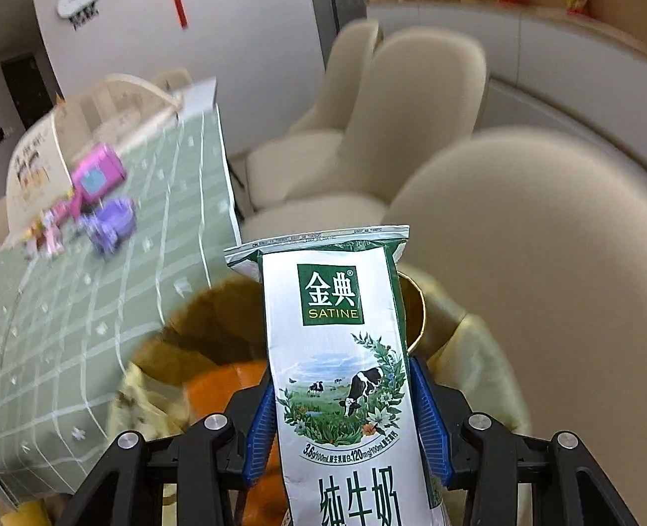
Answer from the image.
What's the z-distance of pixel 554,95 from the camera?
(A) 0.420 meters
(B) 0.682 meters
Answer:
(A) 0.420 meters
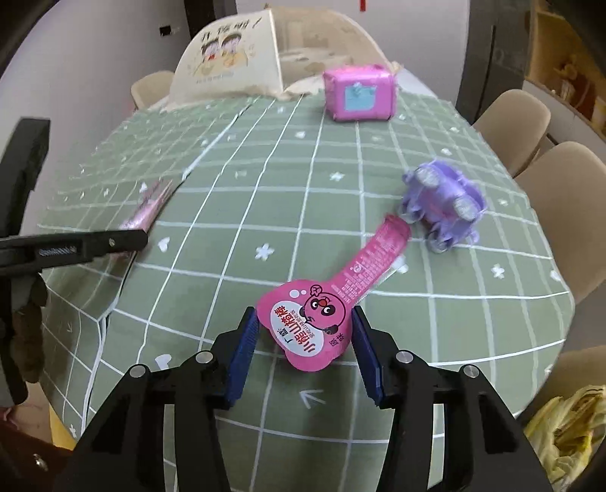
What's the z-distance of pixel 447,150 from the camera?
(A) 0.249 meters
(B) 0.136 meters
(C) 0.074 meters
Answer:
(A) 0.249 meters
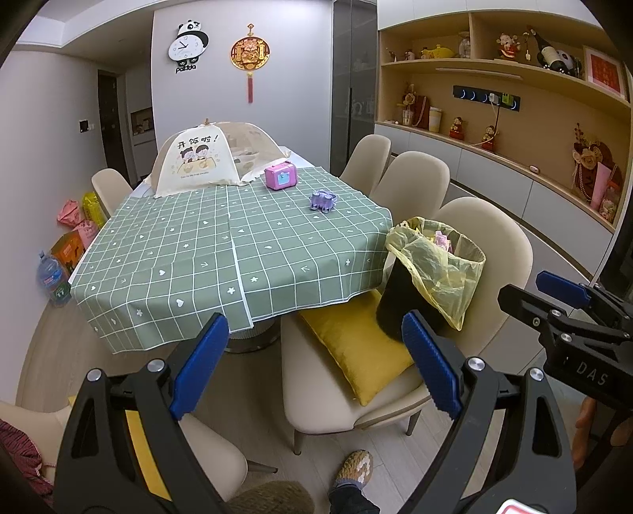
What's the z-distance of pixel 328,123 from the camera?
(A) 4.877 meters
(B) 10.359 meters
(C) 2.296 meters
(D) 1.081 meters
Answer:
(C) 2.296 meters
